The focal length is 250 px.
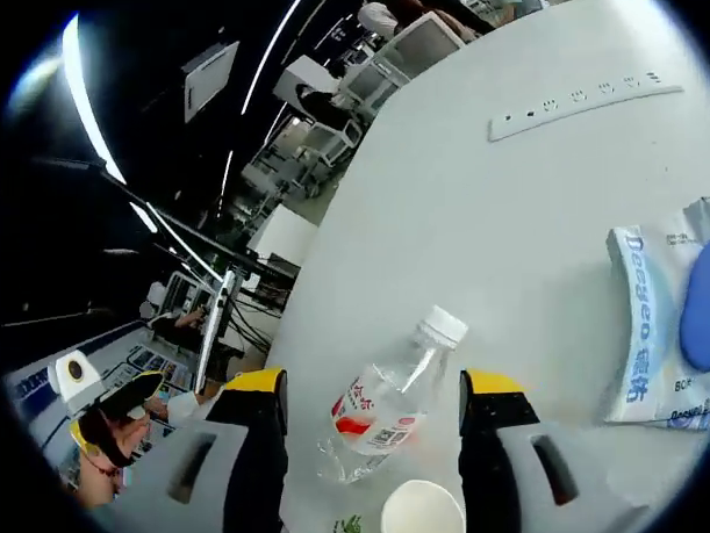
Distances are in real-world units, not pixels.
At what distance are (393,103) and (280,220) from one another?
56.62 inches

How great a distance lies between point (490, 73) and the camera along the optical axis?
0.289 m

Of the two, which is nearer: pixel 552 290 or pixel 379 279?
pixel 552 290

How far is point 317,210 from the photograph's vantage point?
3.679m

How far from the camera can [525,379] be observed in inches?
4.46

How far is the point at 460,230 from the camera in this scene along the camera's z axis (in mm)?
220

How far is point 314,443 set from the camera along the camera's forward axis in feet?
0.795

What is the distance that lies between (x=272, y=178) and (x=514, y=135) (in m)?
5.226

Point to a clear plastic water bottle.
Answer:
(388,401)

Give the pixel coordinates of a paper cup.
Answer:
(423, 515)

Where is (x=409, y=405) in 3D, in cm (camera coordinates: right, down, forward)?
(3.4, 9.1, 13.9)

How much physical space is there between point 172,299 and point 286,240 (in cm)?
355.8

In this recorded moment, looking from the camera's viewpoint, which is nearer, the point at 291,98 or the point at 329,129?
the point at 329,129

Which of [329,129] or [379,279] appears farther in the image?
[329,129]

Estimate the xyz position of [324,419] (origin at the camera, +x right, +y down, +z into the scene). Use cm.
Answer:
(-3.8, 18.3, 25.1)

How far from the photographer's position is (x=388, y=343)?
0.764ft

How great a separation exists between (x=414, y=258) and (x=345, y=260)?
156 mm

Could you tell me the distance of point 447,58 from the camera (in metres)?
0.516

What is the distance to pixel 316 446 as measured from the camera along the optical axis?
23.6 centimetres
